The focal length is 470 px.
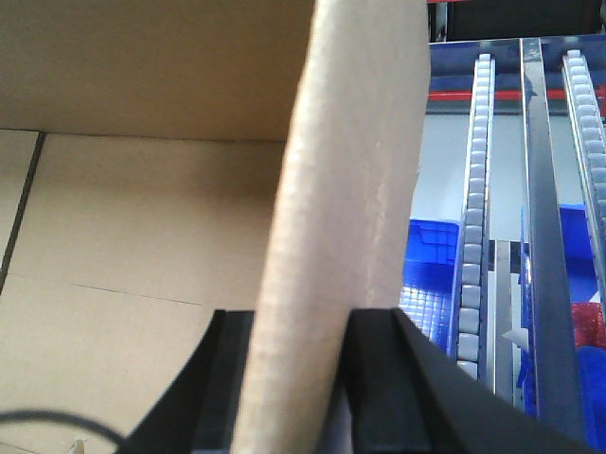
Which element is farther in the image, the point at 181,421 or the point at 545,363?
the point at 545,363

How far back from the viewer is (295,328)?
0.075 metres

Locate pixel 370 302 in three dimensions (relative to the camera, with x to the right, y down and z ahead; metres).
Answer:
(0.019, 0.026, 0.133)

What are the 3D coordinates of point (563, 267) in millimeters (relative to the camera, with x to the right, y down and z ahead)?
(292, 63, 530)

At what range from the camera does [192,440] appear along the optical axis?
74 millimetres

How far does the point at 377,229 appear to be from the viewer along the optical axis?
0.138m

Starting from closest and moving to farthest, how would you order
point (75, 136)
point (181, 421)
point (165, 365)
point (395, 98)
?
point (181, 421), point (395, 98), point (165, 365), point (75, 136)

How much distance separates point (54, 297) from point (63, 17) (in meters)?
0.247

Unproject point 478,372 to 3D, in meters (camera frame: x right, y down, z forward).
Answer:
(0.197, 0.181, 0.532)

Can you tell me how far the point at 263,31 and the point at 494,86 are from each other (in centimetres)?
80.0

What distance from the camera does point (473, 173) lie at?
2.463 feet

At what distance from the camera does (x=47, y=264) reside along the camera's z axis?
402 millimetres

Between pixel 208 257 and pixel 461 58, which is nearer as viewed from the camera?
pixel 208 257

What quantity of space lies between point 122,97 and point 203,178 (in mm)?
84

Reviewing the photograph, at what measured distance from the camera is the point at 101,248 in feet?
1.275

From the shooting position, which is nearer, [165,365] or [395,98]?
[395,98]

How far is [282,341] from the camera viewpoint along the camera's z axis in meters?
0.073

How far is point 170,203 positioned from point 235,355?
30.4 centimetres

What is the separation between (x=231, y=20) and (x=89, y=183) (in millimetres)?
263

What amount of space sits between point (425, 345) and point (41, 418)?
0.380 metres

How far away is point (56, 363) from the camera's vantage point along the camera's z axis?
0.373 m

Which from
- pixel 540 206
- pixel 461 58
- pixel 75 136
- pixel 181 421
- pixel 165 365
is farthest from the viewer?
pixel 461 58

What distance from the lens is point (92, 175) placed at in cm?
41.3
